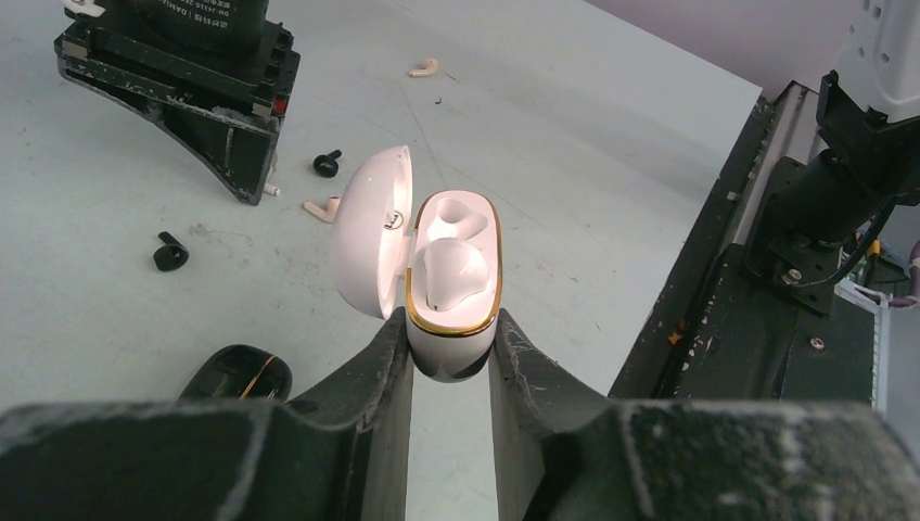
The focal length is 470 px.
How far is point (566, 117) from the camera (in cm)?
46.2
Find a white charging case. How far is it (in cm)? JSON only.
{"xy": [442, 254], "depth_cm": 10.6}
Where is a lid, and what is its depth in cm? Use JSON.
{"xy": [374, 205], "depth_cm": 10.5}
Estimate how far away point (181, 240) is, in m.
0.291
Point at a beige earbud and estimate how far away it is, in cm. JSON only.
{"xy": [430, 65], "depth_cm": 46.0}
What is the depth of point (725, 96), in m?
0.561
